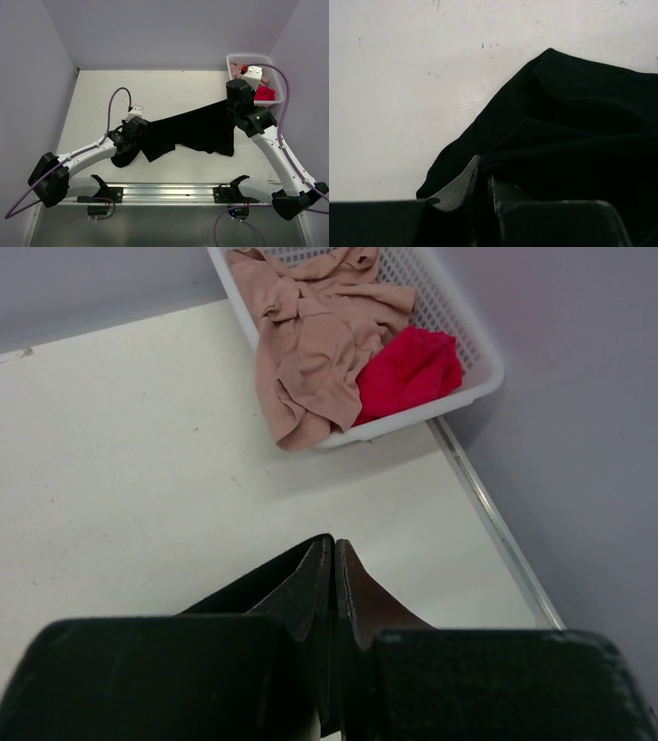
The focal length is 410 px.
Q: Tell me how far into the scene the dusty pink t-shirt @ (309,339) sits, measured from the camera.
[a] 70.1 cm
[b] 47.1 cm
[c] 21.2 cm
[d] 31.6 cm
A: b
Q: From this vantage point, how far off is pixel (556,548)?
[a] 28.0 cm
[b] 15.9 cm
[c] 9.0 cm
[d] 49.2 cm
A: d
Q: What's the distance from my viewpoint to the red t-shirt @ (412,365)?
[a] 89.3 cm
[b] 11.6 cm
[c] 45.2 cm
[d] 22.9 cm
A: c
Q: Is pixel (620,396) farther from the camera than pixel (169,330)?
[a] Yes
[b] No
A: b
